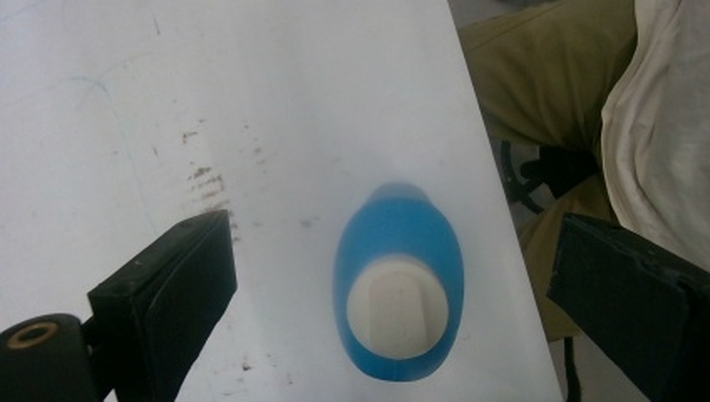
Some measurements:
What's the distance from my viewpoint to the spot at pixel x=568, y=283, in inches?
3.5
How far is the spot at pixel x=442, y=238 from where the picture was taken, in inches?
5.5
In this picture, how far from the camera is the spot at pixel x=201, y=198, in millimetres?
322
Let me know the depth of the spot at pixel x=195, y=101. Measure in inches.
12.5
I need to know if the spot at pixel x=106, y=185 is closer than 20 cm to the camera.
Nope
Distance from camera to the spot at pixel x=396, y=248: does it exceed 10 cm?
Yep
